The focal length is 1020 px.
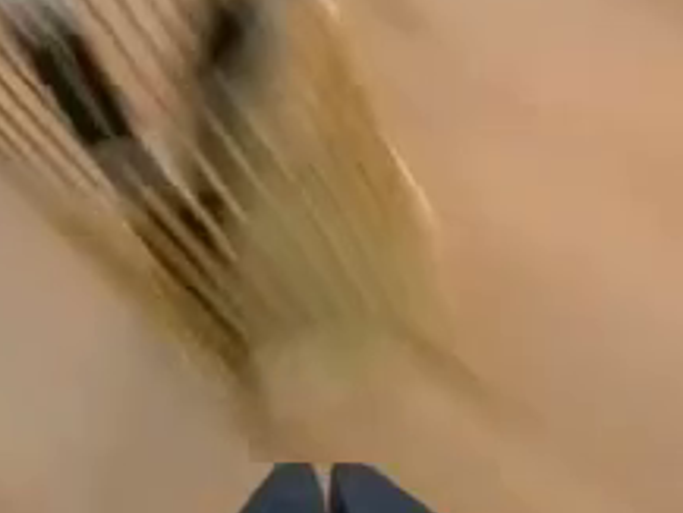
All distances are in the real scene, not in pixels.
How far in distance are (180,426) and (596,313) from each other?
0.358ft

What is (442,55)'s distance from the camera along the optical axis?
0.982ft

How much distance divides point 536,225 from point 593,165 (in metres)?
0.021

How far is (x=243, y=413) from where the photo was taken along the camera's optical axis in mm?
264

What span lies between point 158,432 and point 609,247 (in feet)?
0.407

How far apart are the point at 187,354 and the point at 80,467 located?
42 mm

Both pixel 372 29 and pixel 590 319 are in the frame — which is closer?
pixel 590 319

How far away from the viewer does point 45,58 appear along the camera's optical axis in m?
0.220

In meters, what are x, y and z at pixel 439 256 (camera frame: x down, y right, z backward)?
(0.000, 0.024, -0.268)

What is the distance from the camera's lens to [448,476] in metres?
0.242

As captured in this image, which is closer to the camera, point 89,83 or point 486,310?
point 89,83

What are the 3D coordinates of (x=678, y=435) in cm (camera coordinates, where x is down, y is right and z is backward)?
(4.0, 7.4, -23.1)

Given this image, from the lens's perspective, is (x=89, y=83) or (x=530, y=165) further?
(x=530, y=165)

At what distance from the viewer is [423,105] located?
0.963 ft

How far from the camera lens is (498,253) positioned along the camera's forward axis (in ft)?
0.869

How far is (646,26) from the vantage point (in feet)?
0.932

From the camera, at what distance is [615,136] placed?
0.271 m

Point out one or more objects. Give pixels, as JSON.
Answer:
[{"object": "wire basket", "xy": [171, 130]}]
